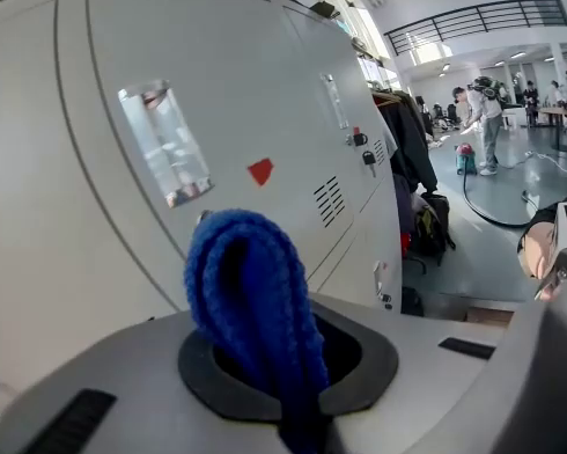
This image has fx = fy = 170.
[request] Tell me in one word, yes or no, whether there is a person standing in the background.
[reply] Yes
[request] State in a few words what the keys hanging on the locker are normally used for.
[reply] Locking and unlocking the locker
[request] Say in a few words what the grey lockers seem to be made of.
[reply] Painted sheet metal
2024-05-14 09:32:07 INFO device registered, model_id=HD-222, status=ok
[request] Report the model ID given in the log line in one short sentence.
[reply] The model ID is HD-222.
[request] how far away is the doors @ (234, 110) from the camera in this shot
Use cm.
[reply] 14.4 centimetres
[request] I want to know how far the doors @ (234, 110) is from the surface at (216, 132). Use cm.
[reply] 3.2 centimetres
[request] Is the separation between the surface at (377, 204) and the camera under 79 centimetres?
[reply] yep
